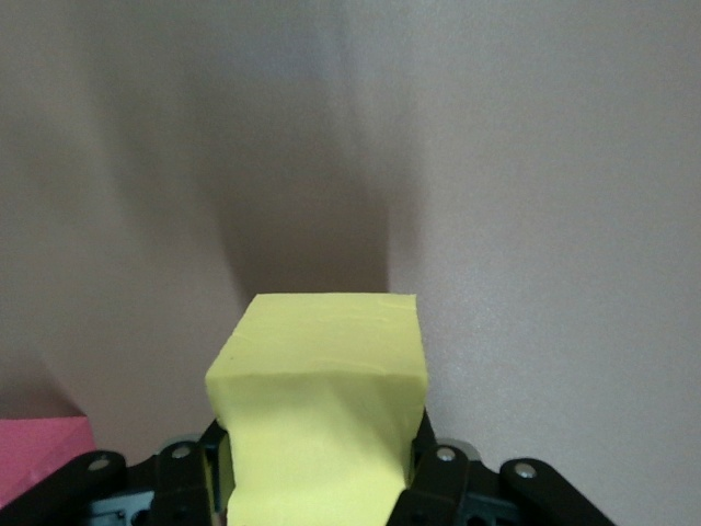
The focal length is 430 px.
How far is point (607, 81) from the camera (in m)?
0.179
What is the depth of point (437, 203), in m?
0.198
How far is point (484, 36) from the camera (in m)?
0.178
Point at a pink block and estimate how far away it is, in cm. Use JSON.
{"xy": [37, 446], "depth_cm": 22.4}
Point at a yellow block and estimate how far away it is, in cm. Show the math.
Location: (318, 380)
Endpoints: (214, 409), (422, 409)
Span in pixels = 422 − 214 = 208 px
Actual span ≈ 6.0 cm
Depth = focal length × actual span ÷ span in pixels = 430 × 6.0 ÷ 208 = 12.4 cm
